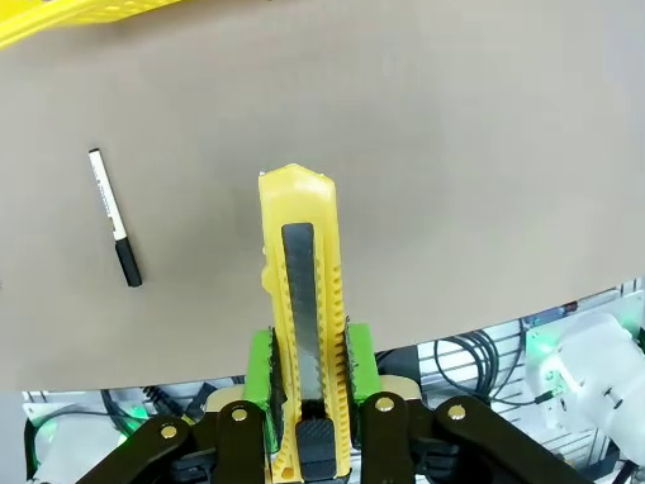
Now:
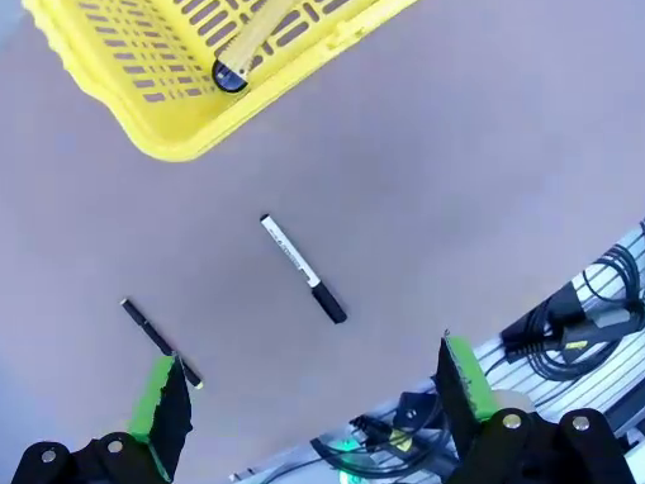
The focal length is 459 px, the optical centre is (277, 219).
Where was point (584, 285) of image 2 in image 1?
[431, 358]
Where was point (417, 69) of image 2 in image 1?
[306, 58]
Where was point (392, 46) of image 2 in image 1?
[289, 25]
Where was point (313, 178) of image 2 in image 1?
[154, 129]
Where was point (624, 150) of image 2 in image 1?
[515, 239]
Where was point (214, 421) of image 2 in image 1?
[1, 332]
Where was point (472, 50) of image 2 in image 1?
[377, 61]
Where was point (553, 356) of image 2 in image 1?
hidden
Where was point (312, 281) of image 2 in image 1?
[117, 234]
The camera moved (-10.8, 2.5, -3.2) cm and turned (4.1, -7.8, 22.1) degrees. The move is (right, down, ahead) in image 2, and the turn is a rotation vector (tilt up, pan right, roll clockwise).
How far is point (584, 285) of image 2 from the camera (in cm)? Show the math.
In image 1: (431, 358)
Lens distortion: too large to triangulate
Depth by eye: about 59.0 cm
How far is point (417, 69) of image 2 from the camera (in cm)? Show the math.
In image 1: (306, 58)
Lens distortion: too large to triangulate
Depth by eye: about 40.9 cm
